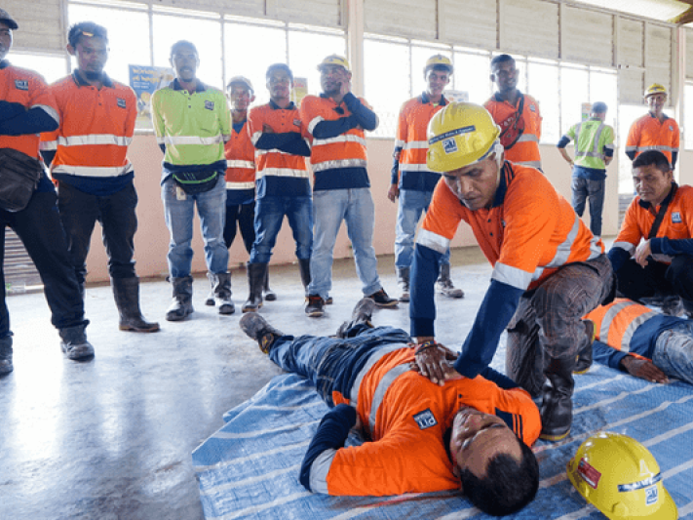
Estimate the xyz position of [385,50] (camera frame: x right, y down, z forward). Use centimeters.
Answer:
(53, -271, 758)

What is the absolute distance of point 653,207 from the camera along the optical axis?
10.1ft

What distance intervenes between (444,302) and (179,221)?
79.4 inches

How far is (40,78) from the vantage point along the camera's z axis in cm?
330

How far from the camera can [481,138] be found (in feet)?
6.00

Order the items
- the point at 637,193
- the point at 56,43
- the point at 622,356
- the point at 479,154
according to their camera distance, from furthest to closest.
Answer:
the point at 56,43 > the point at 637,193 > the point at 622,356 > the point at 479,154

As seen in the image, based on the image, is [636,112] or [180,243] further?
[636,112]

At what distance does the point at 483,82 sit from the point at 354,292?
461 cm

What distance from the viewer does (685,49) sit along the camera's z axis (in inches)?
395

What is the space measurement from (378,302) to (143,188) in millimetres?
3336

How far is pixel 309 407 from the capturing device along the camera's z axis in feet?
8.12

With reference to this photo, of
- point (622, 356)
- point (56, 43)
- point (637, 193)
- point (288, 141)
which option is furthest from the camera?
point (56, 43)

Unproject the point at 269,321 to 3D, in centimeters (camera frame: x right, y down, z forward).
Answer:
(-51, 42, 413)

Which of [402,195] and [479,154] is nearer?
[479,154]

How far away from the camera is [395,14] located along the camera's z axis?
7.51 m

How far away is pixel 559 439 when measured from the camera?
200 cm

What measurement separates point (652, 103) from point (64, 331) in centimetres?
618

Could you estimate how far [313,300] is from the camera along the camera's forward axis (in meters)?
4.29

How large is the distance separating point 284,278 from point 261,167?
1766 mm

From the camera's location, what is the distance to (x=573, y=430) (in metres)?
2.07

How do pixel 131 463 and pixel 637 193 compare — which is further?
pixel 637 193

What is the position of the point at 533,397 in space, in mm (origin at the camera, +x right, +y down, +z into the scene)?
(789, 579, 2375)

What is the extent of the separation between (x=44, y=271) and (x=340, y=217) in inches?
73.2
